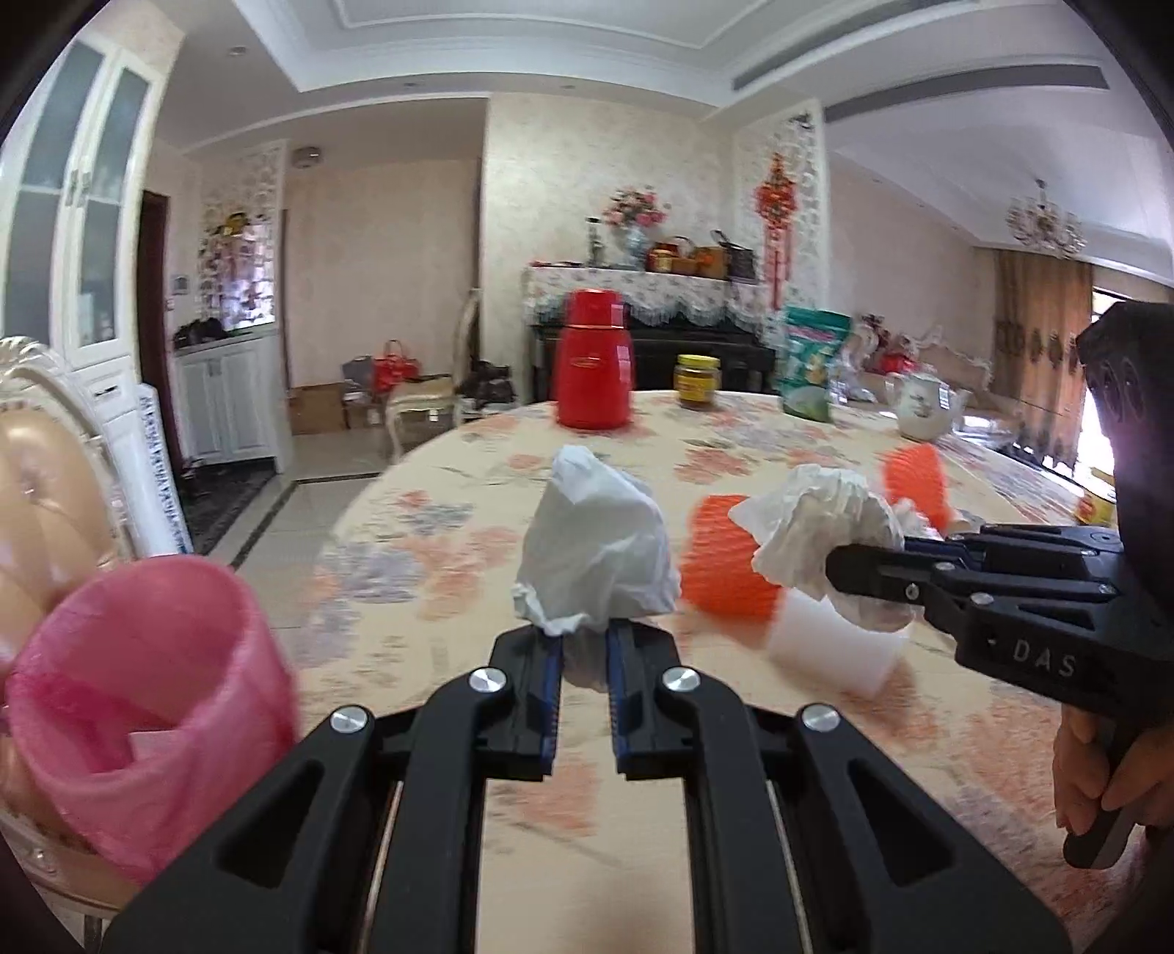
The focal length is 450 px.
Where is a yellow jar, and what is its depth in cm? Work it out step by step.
Position in the image: (698, 372)
Opposite edges: (674, 381), (719, 381)
Size in pixels = 719 − 674 = 45 px
Physical size ≈ 9.6 cm
Depth = focal length × physical size ÷ size in pixels = 450 × 9.6 ÷ 45 = 96.0 cm
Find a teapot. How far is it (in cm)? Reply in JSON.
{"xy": [927, 409], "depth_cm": 75.6}
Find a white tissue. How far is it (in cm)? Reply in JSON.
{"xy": [825, 508], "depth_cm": 14.6}
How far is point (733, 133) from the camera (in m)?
2.525
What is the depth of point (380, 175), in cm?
306.6
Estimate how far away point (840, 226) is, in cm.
308.6
